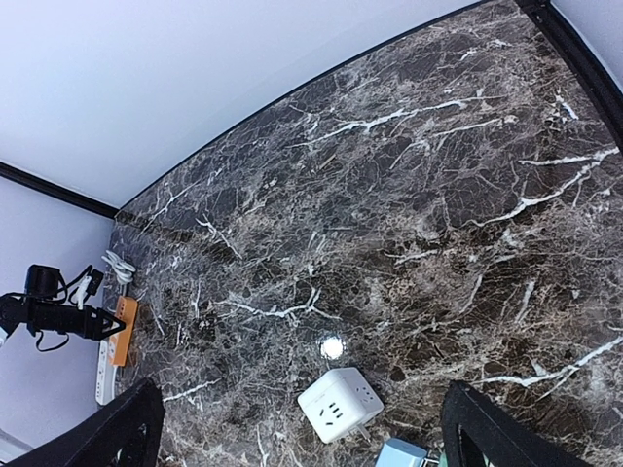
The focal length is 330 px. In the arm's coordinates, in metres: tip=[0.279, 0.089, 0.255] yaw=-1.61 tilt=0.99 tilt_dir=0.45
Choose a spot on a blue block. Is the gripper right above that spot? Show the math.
Blue block: pixel (399, 452)
Spot straight below the gripper: (455, 366)
Offset right in the picture: about -0.051 m
Offset up in the picture: about -0.080 m
Picture right, in the arm's axes = (cos(yaw), sin(yaw)) = (cos(-1.61), sin(-1.61)) = (-0.039, -0.999)
Picture up, in the arm's axes = (-sin(yaw), cos(yaw)) = (0.999, -0.039)
Move = offset right * picture right + offset up * picture up = -0.051 * (-0.039, -0.999) + (-0.080) * (0.999, -0.039) = (-0.078, 0.054) m
Goal = tip + move = (0.279, 0.089) + (-0.078, 0.054) = (0.201, 0.143) m
Distance to move = sqrt((-0.078)^2 + 0.054^2) = 0.095 m
Lined up (within 0.02 m)? 0.095 >= 0.02, so no
